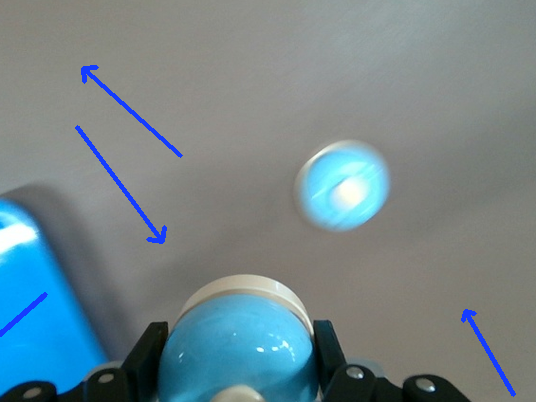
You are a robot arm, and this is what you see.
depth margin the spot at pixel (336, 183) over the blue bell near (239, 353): 6 inches.
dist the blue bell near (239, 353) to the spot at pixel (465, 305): 10 inches.
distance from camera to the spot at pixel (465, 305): 12 inches.
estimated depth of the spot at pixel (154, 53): 11 inches.
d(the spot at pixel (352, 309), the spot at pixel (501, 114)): 8 inches.
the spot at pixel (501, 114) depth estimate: 11 inches.
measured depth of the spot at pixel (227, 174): 11 inches.
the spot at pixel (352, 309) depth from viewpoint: 12 inches.
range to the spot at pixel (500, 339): 12 inches.
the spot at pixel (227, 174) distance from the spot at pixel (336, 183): 3 inches.
